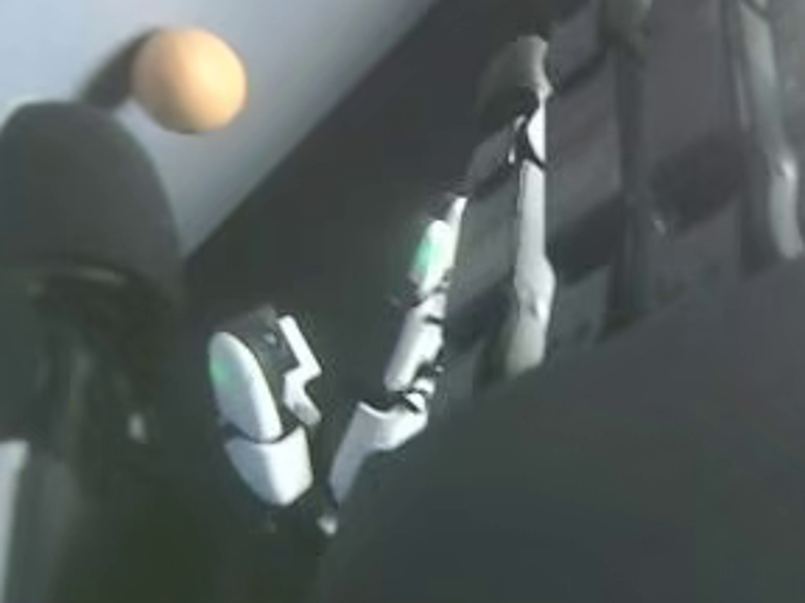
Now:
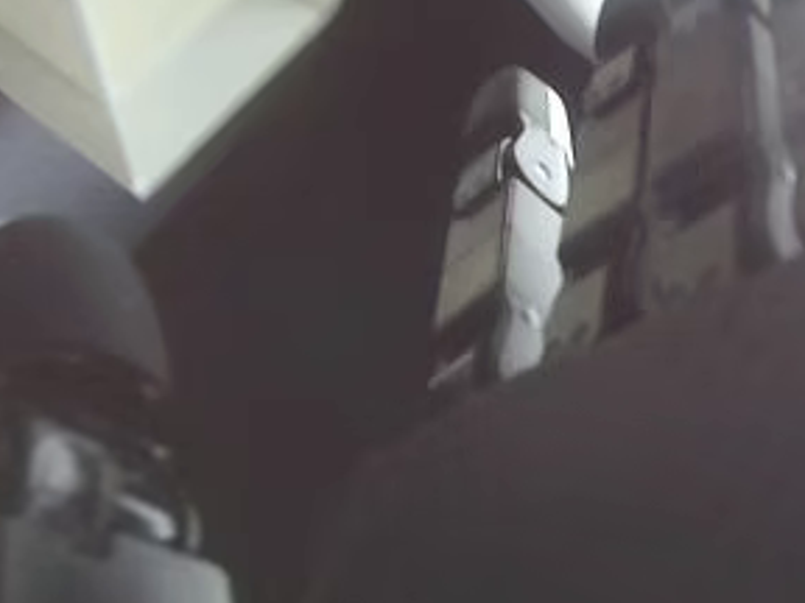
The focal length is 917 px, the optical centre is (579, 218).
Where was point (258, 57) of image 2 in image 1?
out of view
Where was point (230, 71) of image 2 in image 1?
out of view
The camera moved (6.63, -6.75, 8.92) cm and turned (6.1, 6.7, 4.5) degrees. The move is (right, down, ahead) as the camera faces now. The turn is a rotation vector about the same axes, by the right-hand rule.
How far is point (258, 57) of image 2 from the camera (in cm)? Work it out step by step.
Same point in image 1: out of view, so can't triangulate
Depth ≈ 39.0 cm
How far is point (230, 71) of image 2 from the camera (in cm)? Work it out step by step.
Same point in image 1: out of view, so can't triangulate
Depth ≈ 38.1 cm
